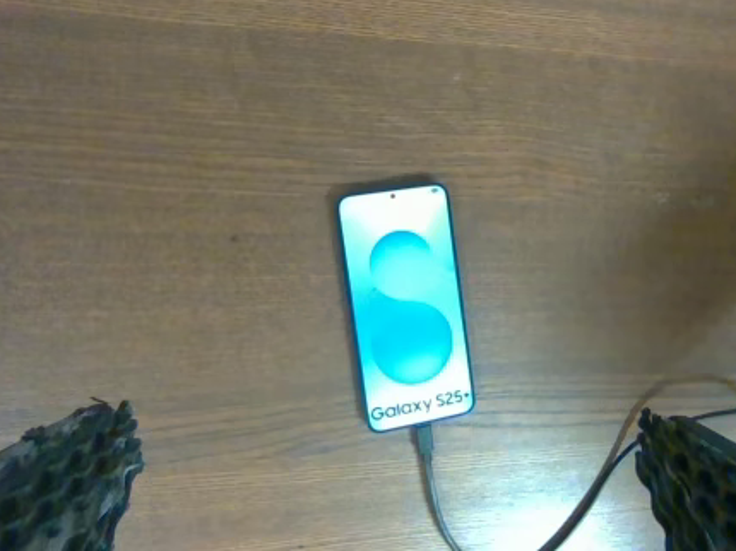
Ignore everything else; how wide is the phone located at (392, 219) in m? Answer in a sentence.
The breadth of the phone located at (392, 219) is about 0.073 m.
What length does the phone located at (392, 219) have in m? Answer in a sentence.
The longest side of the phone located at (392, 219) is approximately 0.157 m.
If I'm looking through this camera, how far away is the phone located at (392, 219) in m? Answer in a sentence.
Measured from the camera, the phone located at (392, 219) is 0.363 m away.
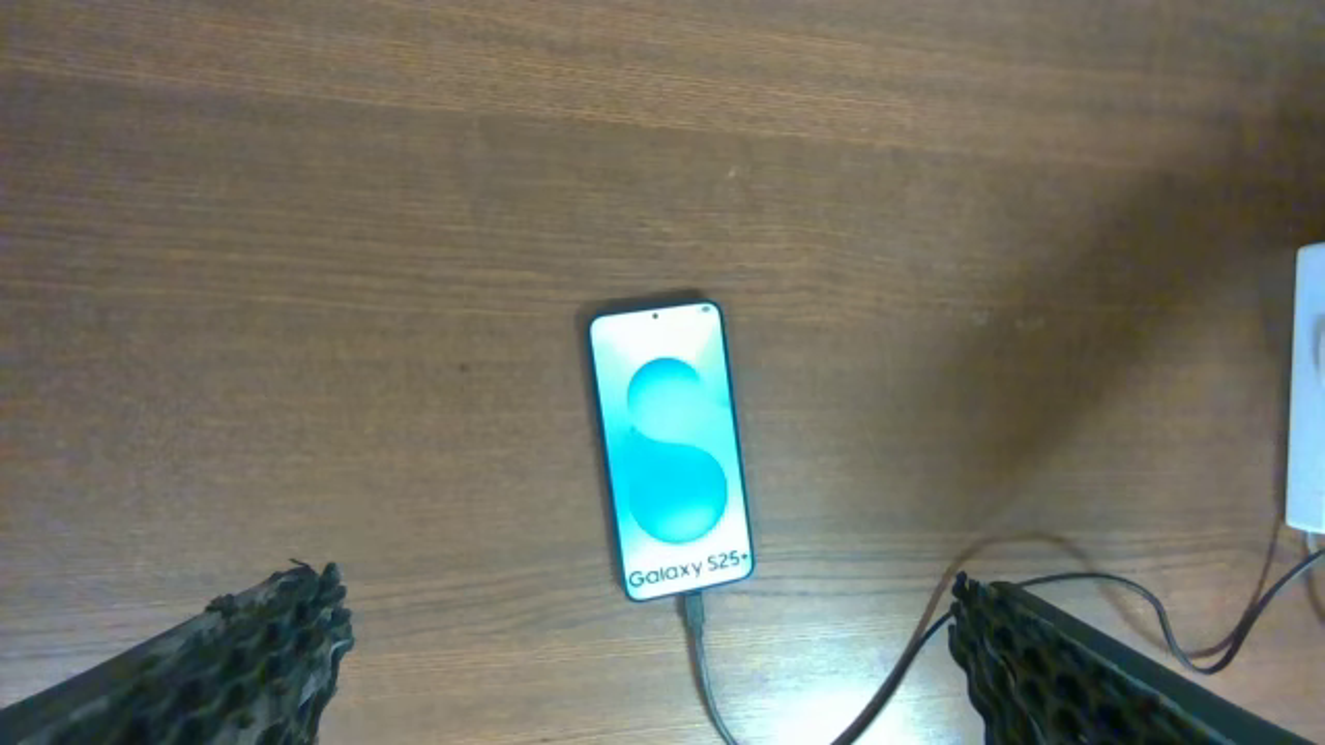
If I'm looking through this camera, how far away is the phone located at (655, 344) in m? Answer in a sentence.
Measured from the camera, the phone located at (655, 344) is 0.363 m away.
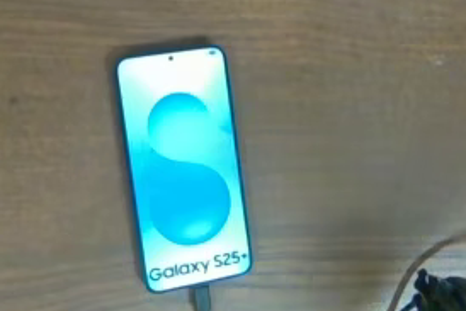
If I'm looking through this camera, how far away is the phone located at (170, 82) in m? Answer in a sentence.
Measured from the camera, the phone located at (170, 82) is 0.363 m away.
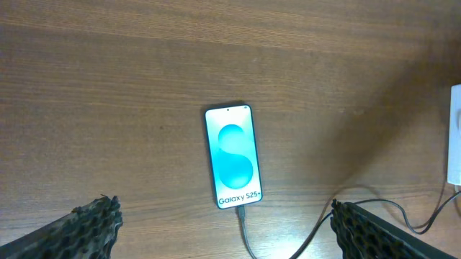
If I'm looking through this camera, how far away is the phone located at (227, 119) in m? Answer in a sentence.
Measured from the camera, the phone located at (227, 119) is 0.363 m away.
